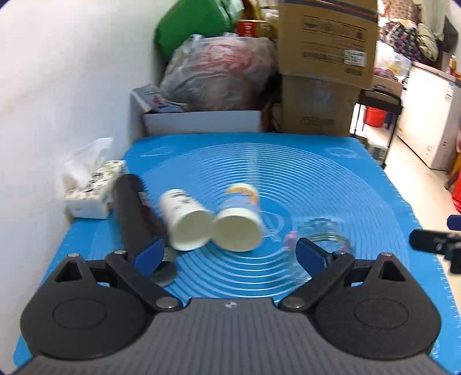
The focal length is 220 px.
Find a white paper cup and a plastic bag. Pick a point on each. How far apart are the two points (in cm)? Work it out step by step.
White paper cup: at (189, 221), depth ≈ 28.1 cm
Plastic bag: at (219, 73), depth ≈ 58.8 cm
Offset in the image plane ≈ 39.0 cm
Depth offset = 58.8 - 28.1 = 30.7 cm
Straight-line distance = √(offset in the image plane² + depth offset²) = √(39.0² + 30.7²) = 49.6 cm
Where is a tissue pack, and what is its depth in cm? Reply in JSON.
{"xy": [90, 202], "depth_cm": 33.0}
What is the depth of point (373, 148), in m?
0.679
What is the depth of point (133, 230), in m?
0.260
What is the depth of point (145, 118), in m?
0.642
